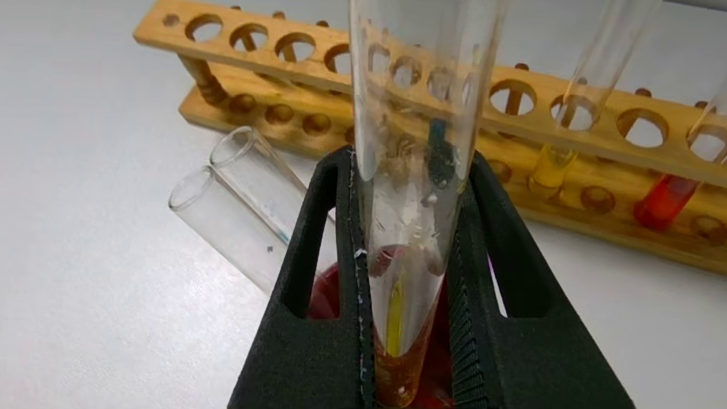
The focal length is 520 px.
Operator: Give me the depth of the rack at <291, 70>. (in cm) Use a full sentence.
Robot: The rack at <291, 70> sits 26.6 cm from the camera.
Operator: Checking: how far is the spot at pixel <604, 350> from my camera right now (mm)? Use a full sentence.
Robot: The camera is separated from the spot at pixel <604, 350> by 272 mm.
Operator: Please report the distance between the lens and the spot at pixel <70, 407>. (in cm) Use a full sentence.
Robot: The z-distance from the camera to the spot at pixel <70, 407> is 27.5 cm.
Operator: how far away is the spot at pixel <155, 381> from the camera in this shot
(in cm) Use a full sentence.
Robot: The camera sees the spot at pixel <155, 381> at a depth of 28.0 cm.
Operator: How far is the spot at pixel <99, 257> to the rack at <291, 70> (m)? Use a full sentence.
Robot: In the real scene, the spot at pixel <99, 257> and the rack at <291, 70> are separated by 0.172 m, point to point.
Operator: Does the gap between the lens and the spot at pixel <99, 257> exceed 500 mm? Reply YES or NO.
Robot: NO.
